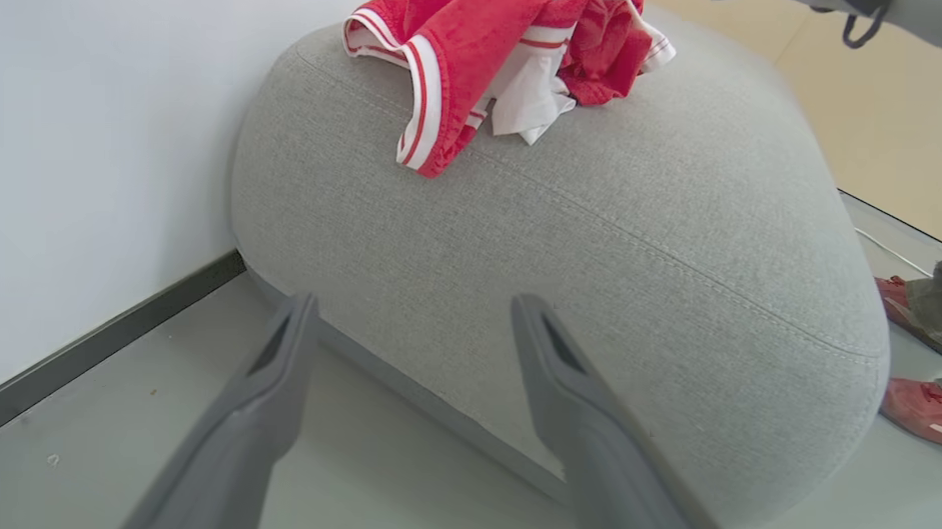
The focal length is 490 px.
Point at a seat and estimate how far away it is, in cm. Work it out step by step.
Pixel: (606, 254)
Edges: (300, 40), (871, 423)
Span in pixels = sqrt((871 - 300)**2 + (423 - 40)**2) = 688 px
Physical span ~ 49.7 cm
Depth = focal length * physical span / span in pixels = 490 * 49.7 / 688 = 35.4 cm
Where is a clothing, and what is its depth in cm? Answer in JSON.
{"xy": [486, 34], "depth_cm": 28.5}
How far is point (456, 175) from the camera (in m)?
0.347
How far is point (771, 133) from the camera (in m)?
0.478
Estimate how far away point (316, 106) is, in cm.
38.1
